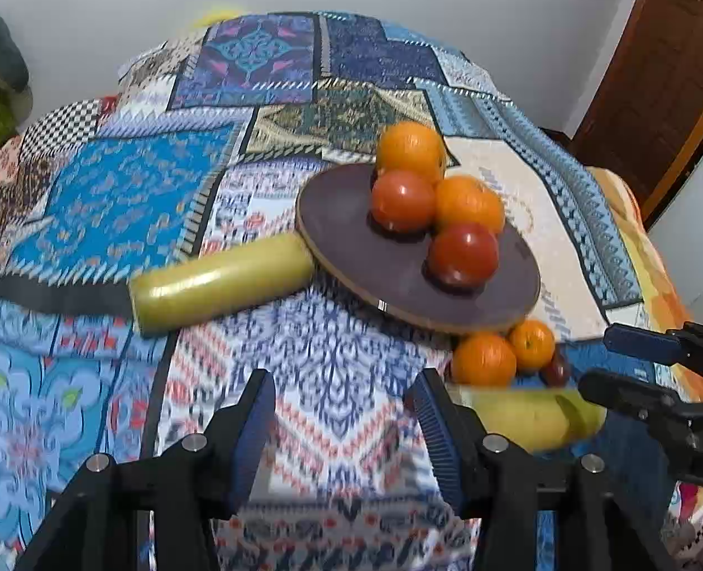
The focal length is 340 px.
Input: Is the spot at pixel x=358, y=90 nearer than 95 cm to the camera or not? Answer yes or no.
Output: yes
Input: Distance from the spot at pixel x=344, y=353 to the spot at pixel x=216, y=478 in centimeters? Tell me briefly.
Output: roughly 12.5 cm
Input: I want to know how far the spot at pixel x=344, y=353 is from the camera. (Unit: centimeters) Tell me briefly.
Output: The spot at pixel x=344, y=353 sits about 18.5 cm away.
